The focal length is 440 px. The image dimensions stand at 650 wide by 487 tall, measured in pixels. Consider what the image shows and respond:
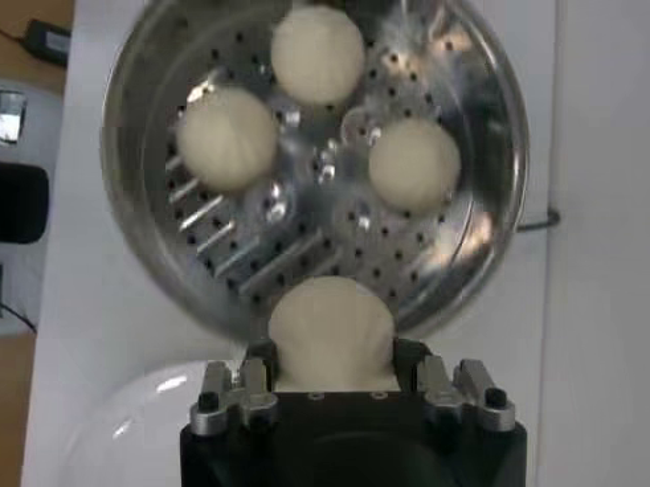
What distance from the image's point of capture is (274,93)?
1.223ft

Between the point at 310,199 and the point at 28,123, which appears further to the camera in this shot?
the point at 28,123

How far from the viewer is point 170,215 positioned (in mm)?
350

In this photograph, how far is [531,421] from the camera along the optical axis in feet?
1.74

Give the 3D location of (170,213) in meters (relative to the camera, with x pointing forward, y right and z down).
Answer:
(0.350, -0.125, -0.024)

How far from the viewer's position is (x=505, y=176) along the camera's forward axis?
327 mm

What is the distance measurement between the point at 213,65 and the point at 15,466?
1253 mm

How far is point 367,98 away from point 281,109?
7.5 cm

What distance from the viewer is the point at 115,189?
0.924 ft

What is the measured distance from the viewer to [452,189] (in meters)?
0.36

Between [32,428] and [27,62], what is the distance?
112.5cm

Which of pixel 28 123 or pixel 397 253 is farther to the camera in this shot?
pixel 28 123

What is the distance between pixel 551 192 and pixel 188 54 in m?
0.45

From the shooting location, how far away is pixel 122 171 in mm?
294

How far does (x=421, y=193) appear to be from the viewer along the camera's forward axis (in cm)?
34.6

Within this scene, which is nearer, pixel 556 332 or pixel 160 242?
pixel 160 242

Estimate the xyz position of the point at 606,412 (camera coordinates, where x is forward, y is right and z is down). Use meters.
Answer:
(0.533, 0.347, 0.207)
